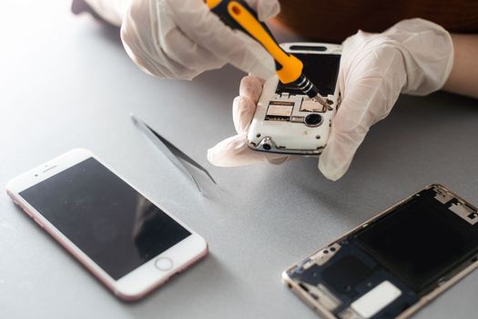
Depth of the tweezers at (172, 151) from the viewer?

Approx. 702 mm

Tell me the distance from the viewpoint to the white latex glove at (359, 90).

Approx. 675 mm

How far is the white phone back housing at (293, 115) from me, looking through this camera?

Approx. 662 mm

